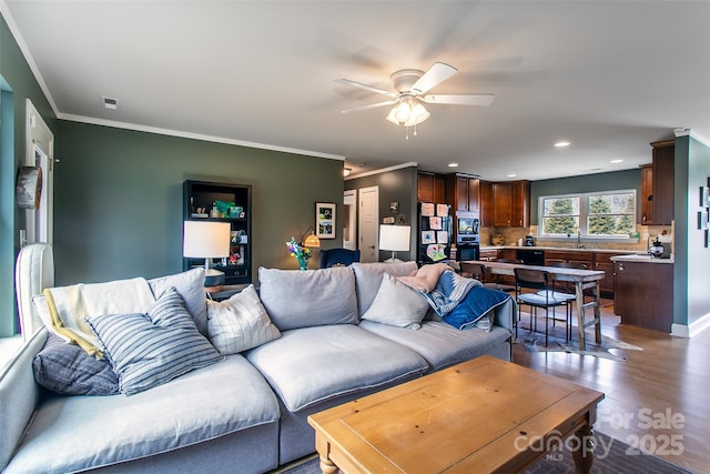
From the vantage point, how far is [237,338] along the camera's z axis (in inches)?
86.0

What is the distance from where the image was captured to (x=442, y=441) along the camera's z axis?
1.27 metres

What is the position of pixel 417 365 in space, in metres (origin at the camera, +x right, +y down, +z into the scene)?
(0.39, 0.79, 2.17)

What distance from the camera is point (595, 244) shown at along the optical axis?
283 inches

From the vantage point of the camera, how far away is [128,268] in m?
4.10

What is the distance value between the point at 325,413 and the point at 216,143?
4106 millimetres

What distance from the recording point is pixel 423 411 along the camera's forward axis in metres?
1.47

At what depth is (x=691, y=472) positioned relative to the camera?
1.79 meters

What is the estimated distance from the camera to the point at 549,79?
270 cm

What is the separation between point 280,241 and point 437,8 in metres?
3.85

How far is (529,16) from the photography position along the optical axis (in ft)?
6.26

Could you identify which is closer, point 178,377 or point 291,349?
point 178,377

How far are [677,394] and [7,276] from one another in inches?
183

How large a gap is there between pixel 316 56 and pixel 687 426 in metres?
3.39

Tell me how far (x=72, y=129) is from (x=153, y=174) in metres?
0.87

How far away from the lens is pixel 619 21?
76.8 inches

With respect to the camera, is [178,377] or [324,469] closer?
[324,469]

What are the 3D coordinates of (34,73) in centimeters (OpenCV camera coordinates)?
(-243, -124, 267)

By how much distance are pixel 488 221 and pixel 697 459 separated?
6.67 metres

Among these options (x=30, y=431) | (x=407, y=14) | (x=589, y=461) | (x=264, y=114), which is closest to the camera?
(x=30, y=431)

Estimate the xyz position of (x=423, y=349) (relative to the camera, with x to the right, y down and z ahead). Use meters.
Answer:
(0.46, 0.75, 2.35)

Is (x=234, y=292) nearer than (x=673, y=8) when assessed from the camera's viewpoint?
No

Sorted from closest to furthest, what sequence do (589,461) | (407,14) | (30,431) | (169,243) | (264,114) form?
(30,431), (589,461), (407,14), (264,114), (169,243)
